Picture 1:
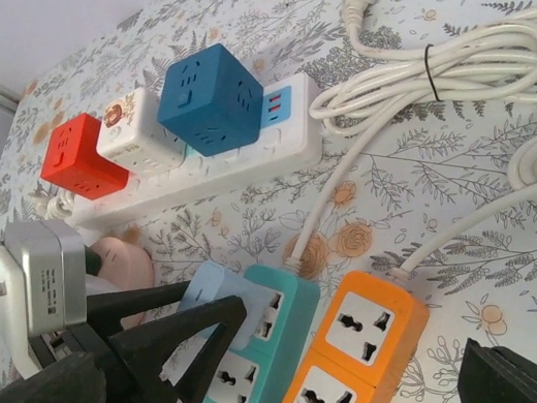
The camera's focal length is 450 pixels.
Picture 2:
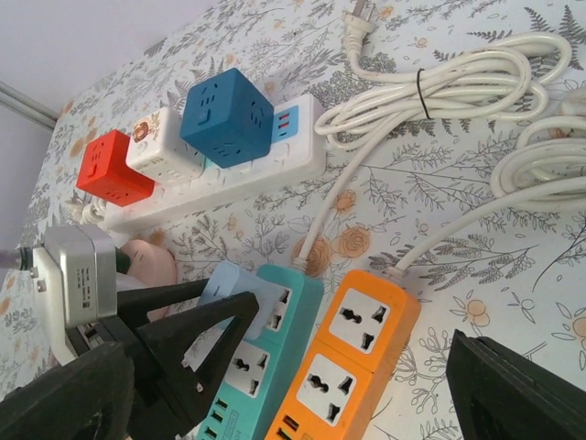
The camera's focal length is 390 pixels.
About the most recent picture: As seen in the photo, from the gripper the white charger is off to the left.
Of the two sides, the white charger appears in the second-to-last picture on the left.
